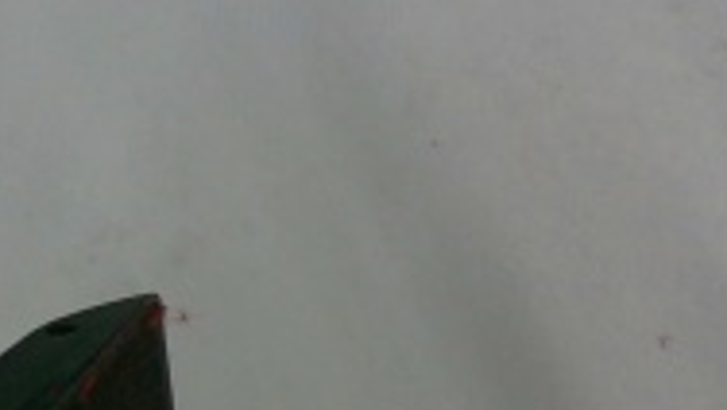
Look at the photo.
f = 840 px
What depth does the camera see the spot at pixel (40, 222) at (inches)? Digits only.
7.9

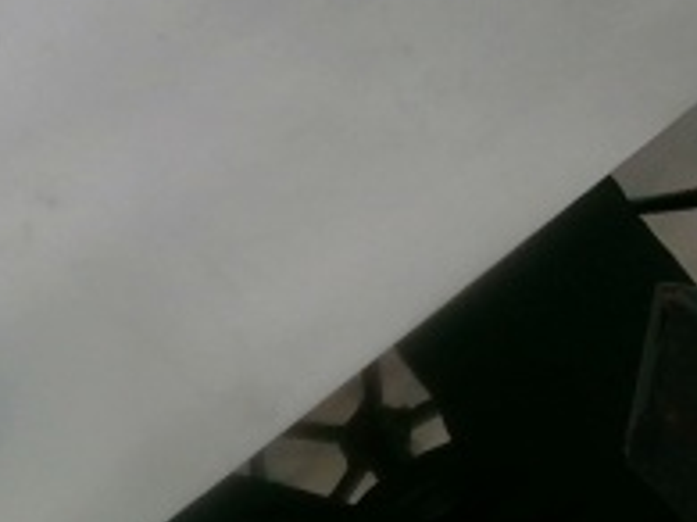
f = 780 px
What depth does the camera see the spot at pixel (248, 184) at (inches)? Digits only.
9.7

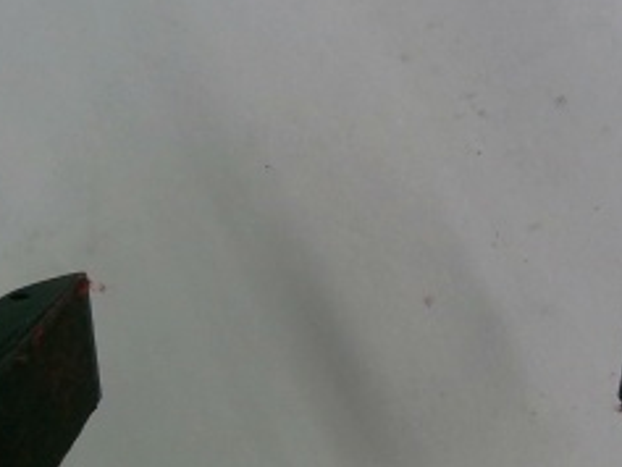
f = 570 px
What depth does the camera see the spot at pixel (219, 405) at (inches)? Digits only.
6.8

